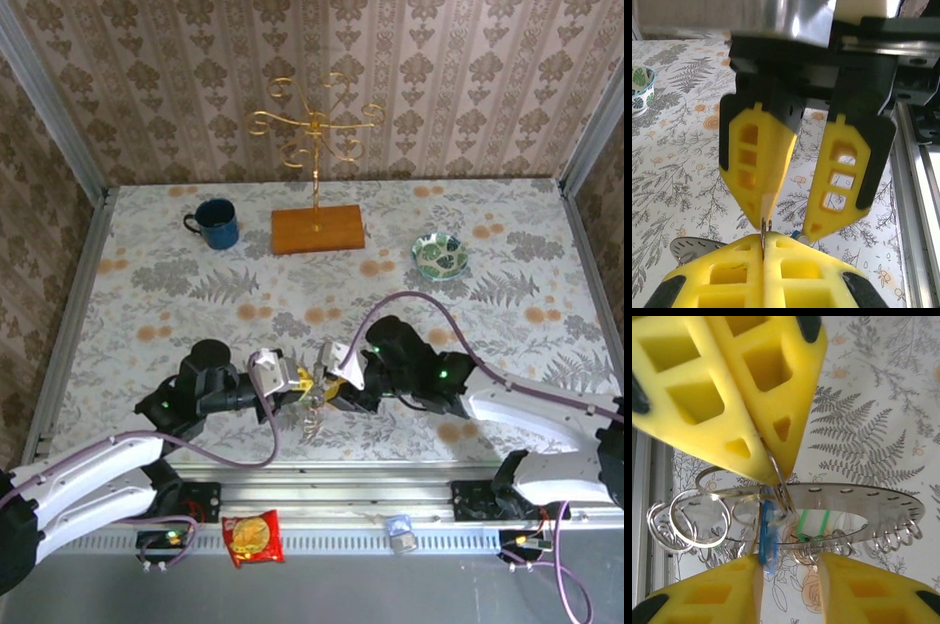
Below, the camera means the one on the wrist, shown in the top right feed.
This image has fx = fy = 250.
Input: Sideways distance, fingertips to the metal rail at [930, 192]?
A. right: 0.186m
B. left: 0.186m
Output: A
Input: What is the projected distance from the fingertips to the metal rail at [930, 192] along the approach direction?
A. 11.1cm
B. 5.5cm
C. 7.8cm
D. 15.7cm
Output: D
